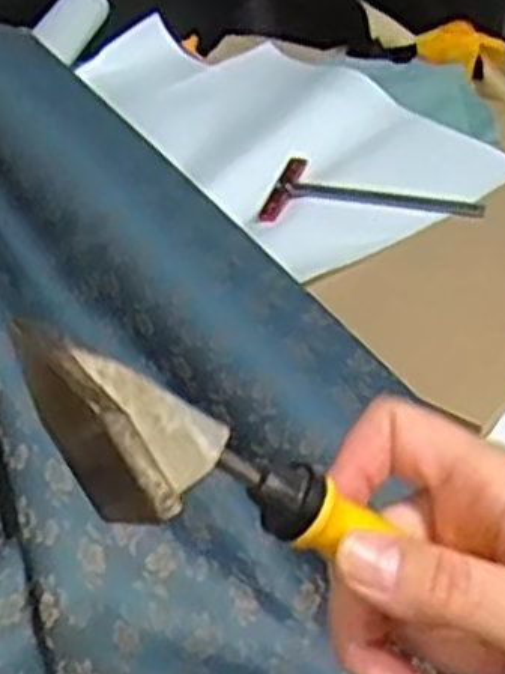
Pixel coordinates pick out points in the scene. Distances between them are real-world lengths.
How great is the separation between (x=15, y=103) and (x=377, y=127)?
318 millimetres

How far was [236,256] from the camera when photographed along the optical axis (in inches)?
27.16

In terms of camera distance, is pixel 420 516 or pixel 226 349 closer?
pixel 420 516

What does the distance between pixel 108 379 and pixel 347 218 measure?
1.852ft

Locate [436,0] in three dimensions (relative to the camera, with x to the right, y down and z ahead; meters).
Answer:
(0.224, -0.404, 1.283)

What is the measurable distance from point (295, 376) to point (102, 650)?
18.6 cm

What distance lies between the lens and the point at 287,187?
0.82 m

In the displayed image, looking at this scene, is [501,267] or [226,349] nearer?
[226,349]

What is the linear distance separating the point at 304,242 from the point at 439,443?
0.52 metres

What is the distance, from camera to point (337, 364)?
595 millimetres

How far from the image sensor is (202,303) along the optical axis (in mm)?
630

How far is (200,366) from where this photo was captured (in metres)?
0.61

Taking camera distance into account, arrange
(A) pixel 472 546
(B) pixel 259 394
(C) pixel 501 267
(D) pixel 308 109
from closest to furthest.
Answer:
(A) pixel 472 546, (B) pixel 259 394, (C) pixel 501 267, (D) pixel 308 109

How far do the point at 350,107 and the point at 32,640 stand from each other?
59.2 cm

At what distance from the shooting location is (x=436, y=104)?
3.904ft

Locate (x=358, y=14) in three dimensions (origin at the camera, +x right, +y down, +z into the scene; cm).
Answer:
(13.1, -39.2, 129.8)

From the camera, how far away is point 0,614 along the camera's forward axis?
535 millimetres

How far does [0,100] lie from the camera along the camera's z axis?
852 mm

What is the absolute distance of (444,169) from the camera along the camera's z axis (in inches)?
35.61

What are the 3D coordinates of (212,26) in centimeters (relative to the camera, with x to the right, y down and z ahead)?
(-5.5, -42.6, 146.4)

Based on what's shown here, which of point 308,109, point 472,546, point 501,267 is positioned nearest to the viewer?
point 472,546

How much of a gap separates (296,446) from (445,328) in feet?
0.55

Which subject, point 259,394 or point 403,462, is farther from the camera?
point 259,394
